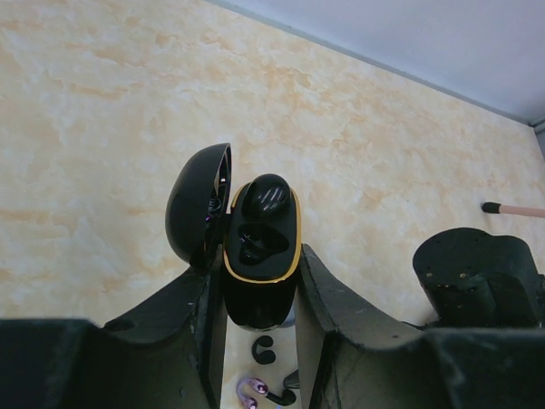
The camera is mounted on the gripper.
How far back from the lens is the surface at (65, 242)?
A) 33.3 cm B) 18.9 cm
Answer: A) 33.3 cm
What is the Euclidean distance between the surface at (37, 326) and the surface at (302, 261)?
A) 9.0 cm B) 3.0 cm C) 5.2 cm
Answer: A) 9.0 cm
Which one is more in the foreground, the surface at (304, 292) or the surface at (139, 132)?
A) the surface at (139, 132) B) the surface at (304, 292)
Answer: B) the surface at (304, 292)
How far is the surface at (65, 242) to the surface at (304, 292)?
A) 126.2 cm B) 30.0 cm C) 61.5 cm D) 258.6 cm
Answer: B) 30.0 cm
